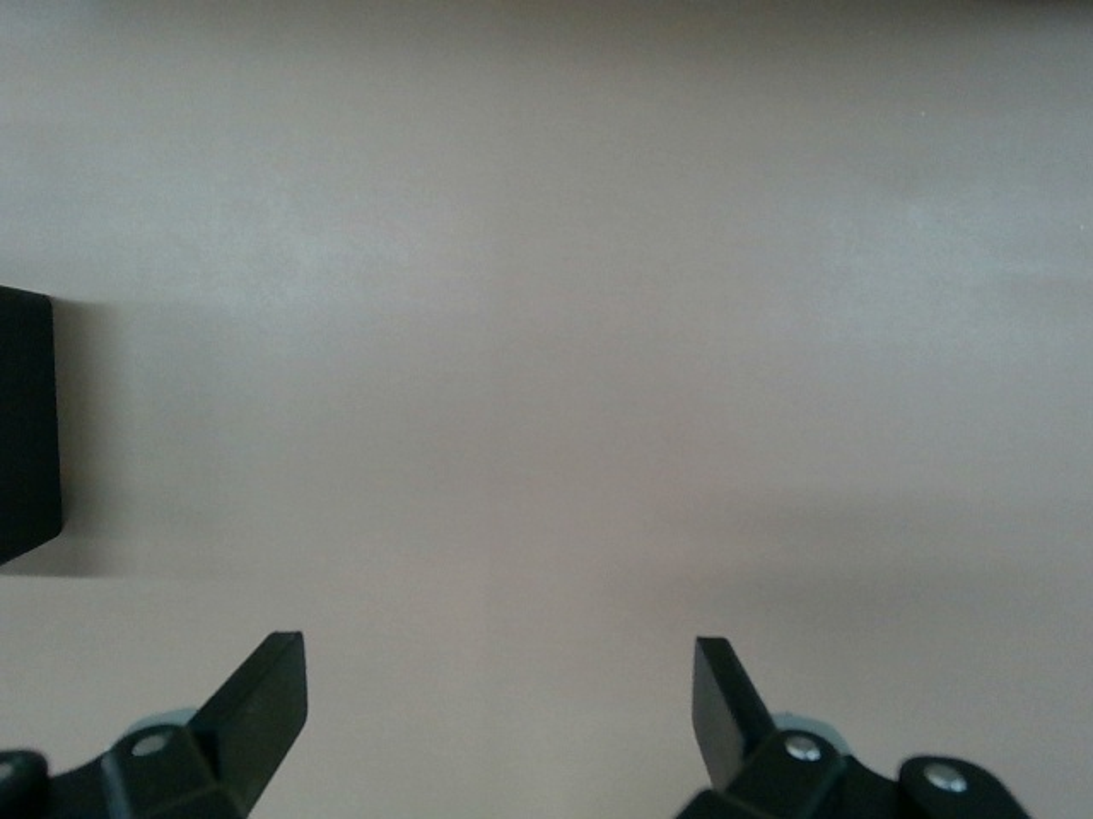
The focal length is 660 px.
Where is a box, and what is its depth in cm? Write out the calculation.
Location: (26, 429)
Endpoints: (32, 292), (32, 550)
Span in pixels = 550 - 292 = 258 px
True span: about 21.8 cm
Distance from the camera = focal length * true span / span in pixels = 660 * 21.8 / 258 = 55.8 cm
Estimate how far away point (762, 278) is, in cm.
57.2
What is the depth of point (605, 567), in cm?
59.7
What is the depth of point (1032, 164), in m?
0.560
